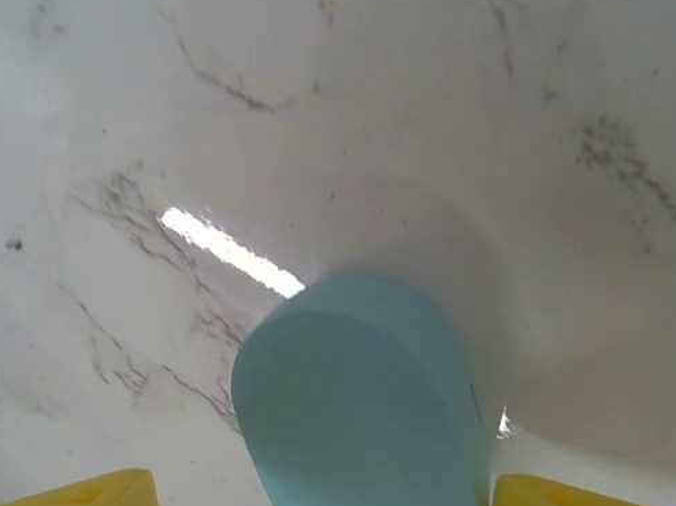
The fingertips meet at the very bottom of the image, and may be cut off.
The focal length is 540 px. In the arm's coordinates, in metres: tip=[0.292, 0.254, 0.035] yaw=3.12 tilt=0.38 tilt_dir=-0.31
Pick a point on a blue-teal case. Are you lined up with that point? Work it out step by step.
Blue-teal case: pixel (363, 430)
Going straight down, the gripper lands at: (323, 494)
Error right in the image ≈ 0.008 m
Error up in the image ≈ 0.018 m
Image right, in the arm's axes = (cos(yaw), sin(yaw)) = (cos(3.12), sin(3.12)) = (-1.000, 0.022)
Image up, in the arm's axes = (-sin(yaw), cos(yaw)) = (-0.022, -1.000)
Move = error right × image right + error up × image up = 0.008 × (-1.000, 0.022) + 0.018 × (-0.022, -1.000) = (-0.008, -0.018) m
Goal = tip + move = (0.292, 0.254) + (-0.008, -0.018) = (0.284, 0.236) m
Distance to move = √((-0.008)² + (-0.018)²) = 0.01970 m
Lined up (within 0.02 m)? 0.01970 < 0.02, so yes
